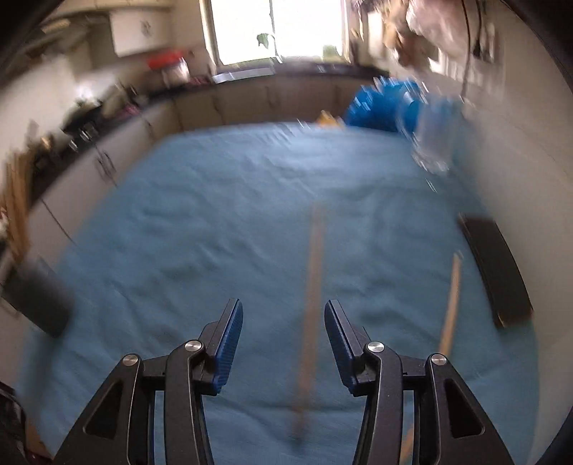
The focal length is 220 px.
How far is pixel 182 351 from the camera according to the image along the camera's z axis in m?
0.07

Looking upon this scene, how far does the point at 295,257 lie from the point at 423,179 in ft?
0.85

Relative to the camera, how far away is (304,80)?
1.03 m

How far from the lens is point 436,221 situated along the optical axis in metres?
0.23

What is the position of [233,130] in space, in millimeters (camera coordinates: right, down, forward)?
(-114, -274, 455)

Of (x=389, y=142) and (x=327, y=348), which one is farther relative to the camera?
(x=389, y=142)

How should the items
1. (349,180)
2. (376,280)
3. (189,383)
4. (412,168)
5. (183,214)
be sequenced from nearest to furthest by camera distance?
(189,383), (376,280), (183,214), (349,180), (412,168)

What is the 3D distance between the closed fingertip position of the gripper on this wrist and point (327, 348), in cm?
5.8

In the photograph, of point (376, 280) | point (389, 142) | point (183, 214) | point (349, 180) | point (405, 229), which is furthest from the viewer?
point (389, 142)

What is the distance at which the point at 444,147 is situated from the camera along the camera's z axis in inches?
11.21

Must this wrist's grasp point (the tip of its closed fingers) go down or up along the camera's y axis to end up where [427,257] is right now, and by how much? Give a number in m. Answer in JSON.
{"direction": "up", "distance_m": 0.025}

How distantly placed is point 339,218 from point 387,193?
0.09 metres

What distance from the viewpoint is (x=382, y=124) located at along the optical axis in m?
0.54

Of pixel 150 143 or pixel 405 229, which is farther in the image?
pixel 150 143

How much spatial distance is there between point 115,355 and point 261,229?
20.7 centimetres

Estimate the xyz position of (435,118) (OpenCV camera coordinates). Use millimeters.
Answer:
(263, -220, 260)

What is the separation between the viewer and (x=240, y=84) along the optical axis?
108.9cm

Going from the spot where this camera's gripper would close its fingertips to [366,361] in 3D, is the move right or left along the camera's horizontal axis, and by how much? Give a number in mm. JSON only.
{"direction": "right", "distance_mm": 31}

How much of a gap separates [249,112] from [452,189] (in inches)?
52.85

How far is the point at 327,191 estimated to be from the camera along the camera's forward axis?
0.903ft

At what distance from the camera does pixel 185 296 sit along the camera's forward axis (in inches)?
7.41

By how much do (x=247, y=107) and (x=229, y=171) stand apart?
1.20m

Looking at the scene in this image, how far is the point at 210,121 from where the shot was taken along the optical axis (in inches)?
51.80

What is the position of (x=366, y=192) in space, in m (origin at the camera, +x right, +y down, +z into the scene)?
(0.112, -0.072, 0.270)

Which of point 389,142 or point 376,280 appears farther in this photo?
point 389,142

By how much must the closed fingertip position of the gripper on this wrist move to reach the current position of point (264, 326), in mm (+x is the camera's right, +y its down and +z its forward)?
(-15, 28, 39)

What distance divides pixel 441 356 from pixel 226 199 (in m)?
0.28
